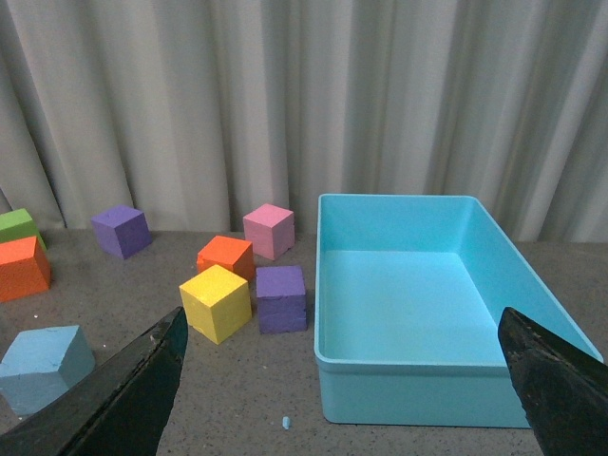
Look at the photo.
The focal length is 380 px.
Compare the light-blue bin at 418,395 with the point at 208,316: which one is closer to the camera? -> the light-blue bin at 418,395
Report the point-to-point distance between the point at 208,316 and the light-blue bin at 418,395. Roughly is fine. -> Looks like 238mm.
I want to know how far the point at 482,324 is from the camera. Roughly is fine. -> The depth is 480mm.
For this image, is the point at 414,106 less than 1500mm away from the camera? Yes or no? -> Yes.
